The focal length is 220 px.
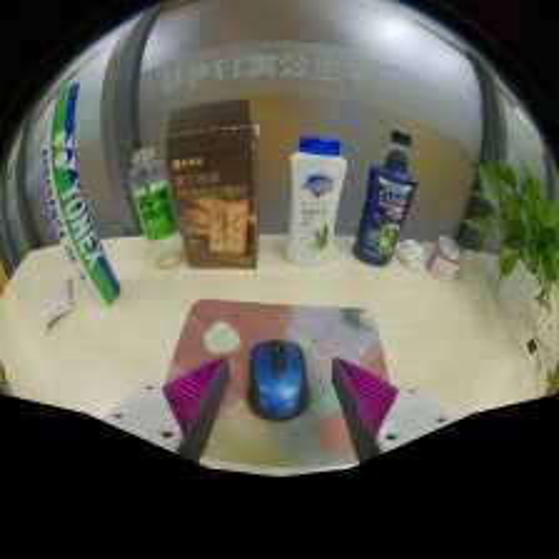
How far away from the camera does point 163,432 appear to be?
0.202 feet

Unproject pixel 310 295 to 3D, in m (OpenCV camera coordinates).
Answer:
(0.045, 0.025, 0.315)

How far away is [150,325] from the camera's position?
0.862ft

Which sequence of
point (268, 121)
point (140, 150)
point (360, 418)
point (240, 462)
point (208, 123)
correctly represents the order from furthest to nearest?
point (268, 121), point (140, 150), point (208, 123), point (240, 462), point (360, 418)

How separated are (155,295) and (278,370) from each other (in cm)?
23.2

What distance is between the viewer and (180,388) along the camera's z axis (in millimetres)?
106

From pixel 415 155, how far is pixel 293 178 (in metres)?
0.363

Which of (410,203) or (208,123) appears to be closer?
(208,123)

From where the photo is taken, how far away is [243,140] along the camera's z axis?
21.9 centimetres

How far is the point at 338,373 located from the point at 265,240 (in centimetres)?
32.0

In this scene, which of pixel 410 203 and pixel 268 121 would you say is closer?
pixel 410 203

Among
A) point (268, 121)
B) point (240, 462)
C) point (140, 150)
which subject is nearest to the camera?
point (240, 462)

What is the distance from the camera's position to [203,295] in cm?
30.8

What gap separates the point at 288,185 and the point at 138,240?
37.1 cm

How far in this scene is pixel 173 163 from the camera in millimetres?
231

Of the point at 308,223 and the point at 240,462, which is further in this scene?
the point at 308,223

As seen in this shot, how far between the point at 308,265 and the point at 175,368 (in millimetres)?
253

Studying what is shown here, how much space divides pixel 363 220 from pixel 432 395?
0.290 metres

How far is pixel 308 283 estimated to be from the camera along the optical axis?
1.098ft

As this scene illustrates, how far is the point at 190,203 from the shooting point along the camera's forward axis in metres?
0.273

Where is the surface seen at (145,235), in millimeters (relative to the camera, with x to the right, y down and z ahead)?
(-223, -71, 309)

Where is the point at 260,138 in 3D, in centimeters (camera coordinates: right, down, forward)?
(-4.0, -29.7, 39.3)

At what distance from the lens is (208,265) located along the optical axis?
0.348 m
